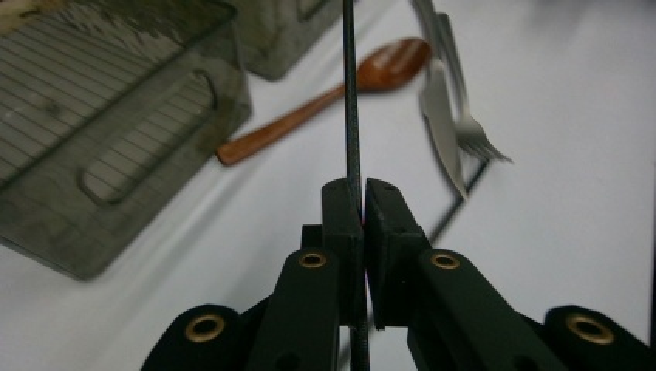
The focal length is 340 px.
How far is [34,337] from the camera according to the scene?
0.172 metres

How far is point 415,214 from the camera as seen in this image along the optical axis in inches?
8.27

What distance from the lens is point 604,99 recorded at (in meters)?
0.262

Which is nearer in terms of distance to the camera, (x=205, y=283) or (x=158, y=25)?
(x=205, y=283)

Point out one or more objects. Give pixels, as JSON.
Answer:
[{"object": "thin black chopstick", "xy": [350, 93]}]

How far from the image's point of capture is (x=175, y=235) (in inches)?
7.92

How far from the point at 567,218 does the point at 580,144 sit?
66 mm

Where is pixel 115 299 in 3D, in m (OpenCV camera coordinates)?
(-0.116, 0.062, 0.182)

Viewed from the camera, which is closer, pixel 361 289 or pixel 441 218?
pixel 361 289

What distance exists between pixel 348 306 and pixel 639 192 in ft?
0.806

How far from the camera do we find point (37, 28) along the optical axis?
291 millimetres

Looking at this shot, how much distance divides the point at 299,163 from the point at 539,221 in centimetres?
15.8

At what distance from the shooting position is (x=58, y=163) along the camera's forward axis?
0.136 meters

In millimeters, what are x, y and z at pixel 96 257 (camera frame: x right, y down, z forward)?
(-122, 38, 175)

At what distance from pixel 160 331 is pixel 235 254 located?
0.178ft

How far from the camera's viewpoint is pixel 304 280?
0.216ft

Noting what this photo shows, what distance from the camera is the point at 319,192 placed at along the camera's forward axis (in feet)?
0.713

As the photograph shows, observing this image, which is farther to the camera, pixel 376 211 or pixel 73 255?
pixel 73 255
